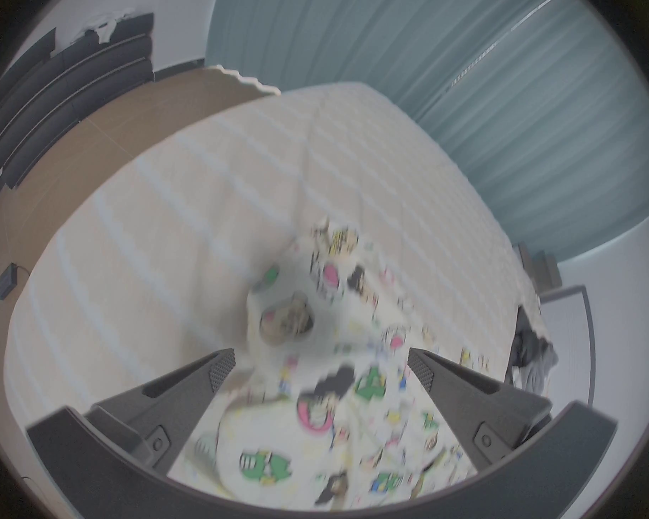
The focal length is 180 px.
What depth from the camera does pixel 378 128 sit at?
46.3 centimetres

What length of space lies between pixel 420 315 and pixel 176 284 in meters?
0.331

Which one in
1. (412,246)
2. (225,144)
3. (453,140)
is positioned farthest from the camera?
(453,140)

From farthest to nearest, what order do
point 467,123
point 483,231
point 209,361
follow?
point 467,123, point 483,231, point 209,361

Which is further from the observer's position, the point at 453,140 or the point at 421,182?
the point at 453,140

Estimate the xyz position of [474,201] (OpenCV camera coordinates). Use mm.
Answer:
(675, -261, 663)

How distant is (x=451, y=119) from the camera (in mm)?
734

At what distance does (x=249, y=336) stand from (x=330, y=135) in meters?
0.385

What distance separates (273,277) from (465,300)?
0.412 m

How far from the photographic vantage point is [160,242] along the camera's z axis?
0.153 meters

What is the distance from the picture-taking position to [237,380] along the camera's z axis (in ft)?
0.469

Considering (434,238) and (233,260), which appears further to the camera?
(434,238)

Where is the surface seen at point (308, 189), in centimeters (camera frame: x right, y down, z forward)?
(-2.3, -10.2, 25.8)

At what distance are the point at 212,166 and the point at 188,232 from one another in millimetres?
103

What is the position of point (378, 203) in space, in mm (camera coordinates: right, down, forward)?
(98, -101, 317)

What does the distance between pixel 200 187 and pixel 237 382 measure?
0.737 feet

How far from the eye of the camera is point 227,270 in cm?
17.5

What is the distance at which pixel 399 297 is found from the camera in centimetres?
26.2

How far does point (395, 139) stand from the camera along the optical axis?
0.482m

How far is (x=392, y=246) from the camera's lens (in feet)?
0.963

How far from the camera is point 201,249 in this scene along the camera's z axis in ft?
0.560

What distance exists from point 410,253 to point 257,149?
1.010ft

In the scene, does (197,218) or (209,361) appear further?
(197,218)
